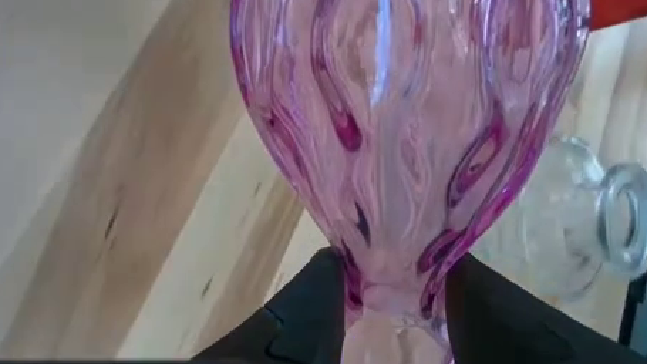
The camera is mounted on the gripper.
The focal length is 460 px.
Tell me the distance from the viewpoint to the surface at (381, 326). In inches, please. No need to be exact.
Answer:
Depth: 4 inches.
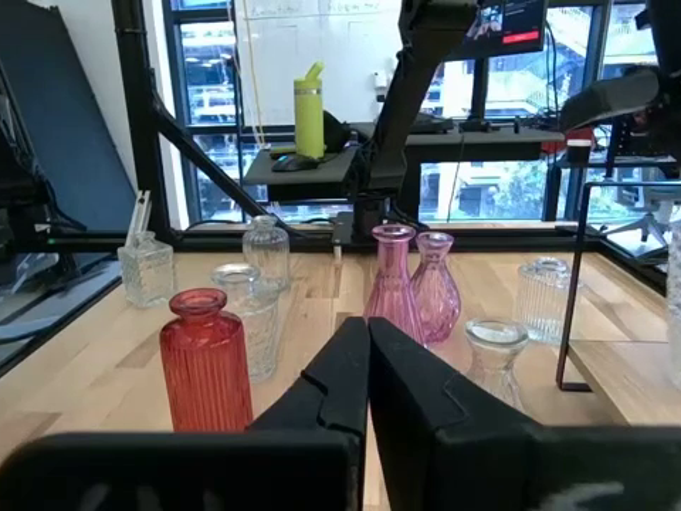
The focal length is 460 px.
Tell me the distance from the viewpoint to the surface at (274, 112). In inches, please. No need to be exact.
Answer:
Depth: 126 inches.
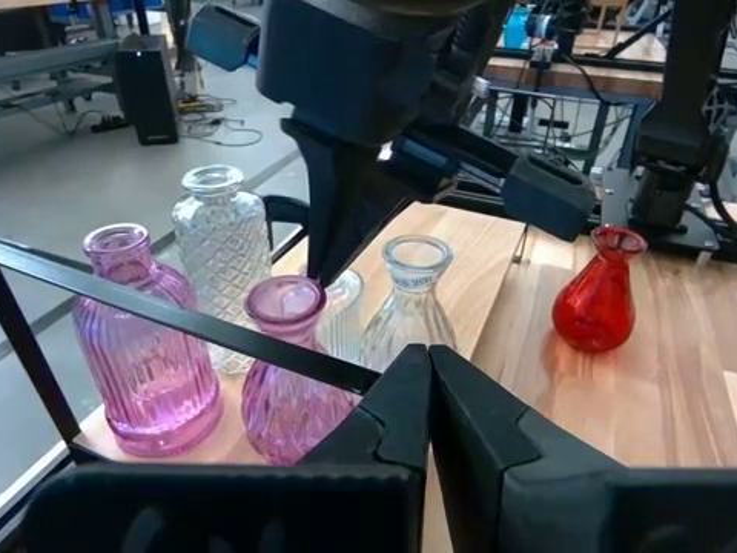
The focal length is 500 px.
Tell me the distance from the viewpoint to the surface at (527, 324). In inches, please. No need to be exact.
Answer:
Depth: 18 inches.
